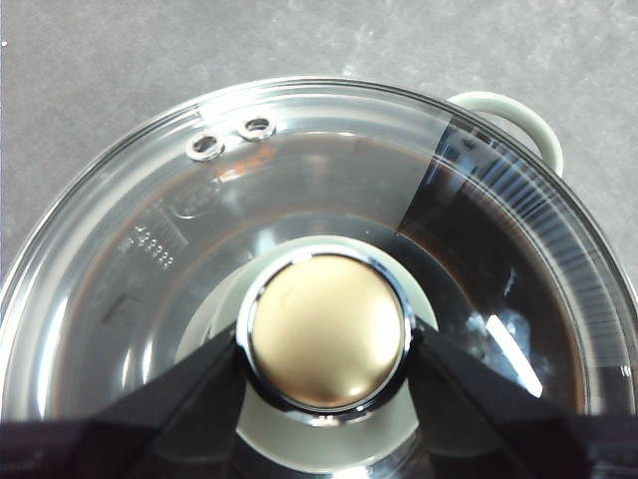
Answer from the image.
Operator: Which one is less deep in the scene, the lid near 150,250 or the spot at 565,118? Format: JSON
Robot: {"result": "lid near 150,250"}
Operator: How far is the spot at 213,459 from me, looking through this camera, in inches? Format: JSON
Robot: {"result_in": 3.9}
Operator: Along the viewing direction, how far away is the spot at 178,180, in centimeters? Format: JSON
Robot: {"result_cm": 19.2}
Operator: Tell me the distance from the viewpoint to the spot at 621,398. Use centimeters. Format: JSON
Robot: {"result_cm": 16.7}
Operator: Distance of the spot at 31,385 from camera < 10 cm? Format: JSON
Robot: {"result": false}
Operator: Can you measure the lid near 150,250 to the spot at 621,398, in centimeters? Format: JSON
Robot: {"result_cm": 19.2}
